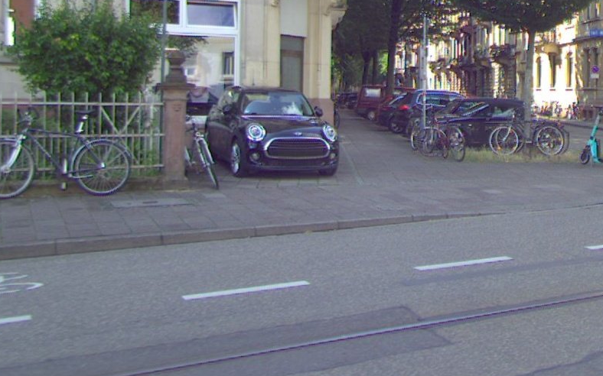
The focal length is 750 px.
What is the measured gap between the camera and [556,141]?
16761 mm

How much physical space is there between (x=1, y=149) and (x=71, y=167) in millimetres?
881

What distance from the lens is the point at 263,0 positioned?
56.4 feet

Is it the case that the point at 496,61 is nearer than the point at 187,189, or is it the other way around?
the point at 187,189

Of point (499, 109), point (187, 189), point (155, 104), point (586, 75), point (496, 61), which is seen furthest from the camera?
point (496, 61)

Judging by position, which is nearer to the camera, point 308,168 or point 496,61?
point 308,168

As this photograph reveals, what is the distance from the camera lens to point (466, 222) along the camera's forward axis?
8.53 meters

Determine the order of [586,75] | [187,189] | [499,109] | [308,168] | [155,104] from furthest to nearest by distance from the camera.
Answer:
[586,75]
[499,109]
[308,168]
[155,104]
[187,189]

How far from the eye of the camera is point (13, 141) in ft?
33.1

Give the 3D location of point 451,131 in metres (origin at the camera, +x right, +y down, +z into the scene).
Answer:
(3.20, -1.15, 15.85)

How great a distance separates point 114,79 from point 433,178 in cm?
545

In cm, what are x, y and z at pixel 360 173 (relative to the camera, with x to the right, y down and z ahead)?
(99, -22, 1240)

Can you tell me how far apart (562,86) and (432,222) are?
38.3 m

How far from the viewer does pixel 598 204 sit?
32.3 ft

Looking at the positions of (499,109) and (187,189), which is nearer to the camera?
(187,189)

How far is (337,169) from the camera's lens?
13168 millimetres

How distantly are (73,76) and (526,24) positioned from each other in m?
9.68

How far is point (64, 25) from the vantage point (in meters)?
12.3

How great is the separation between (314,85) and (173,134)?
888cm

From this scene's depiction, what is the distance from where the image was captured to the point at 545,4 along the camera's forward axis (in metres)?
15.8

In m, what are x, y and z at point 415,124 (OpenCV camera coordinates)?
(2.81, -1.50, 18.44)

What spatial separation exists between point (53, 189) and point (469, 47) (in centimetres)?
6473

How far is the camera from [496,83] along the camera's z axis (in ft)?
199
